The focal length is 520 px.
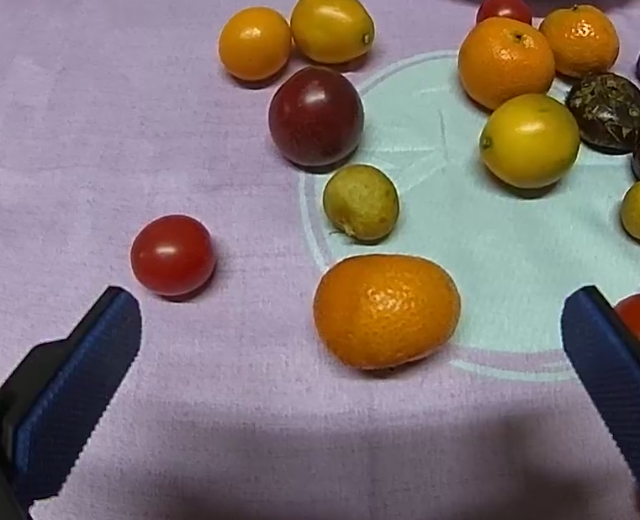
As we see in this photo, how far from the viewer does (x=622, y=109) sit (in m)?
0.20

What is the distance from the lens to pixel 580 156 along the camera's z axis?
20.7 centimetres

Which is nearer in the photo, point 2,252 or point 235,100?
point 2,252

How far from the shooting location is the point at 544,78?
200mm

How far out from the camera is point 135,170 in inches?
8.44

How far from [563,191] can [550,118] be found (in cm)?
3.7

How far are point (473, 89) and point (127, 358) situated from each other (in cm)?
17.9

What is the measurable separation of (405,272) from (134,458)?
0.11 meters

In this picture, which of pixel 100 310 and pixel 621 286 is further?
pixel 621 286

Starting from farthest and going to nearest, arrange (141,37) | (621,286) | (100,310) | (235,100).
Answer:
(141,37)
(235,100)
(621,286)
(100,310)

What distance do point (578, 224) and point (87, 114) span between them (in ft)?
0.76

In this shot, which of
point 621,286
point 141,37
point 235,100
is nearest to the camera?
point 621,286

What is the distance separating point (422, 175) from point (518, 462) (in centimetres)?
11.9

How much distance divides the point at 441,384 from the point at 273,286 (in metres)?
0.07

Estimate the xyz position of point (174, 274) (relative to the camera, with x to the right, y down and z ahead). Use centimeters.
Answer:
(-5.0, 0.6, 17.4)

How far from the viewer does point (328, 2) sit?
8.59 inches

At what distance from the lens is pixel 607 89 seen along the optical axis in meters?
0.20

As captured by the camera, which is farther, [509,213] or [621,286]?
[509,213]

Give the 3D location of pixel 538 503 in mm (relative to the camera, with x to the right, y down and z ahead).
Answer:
(67, 82, 144)

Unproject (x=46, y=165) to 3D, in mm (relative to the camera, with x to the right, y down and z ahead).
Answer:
(-130, -38, 218)

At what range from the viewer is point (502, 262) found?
186 mm

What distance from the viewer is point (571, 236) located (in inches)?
7.44

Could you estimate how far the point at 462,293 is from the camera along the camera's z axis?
0.18 meters
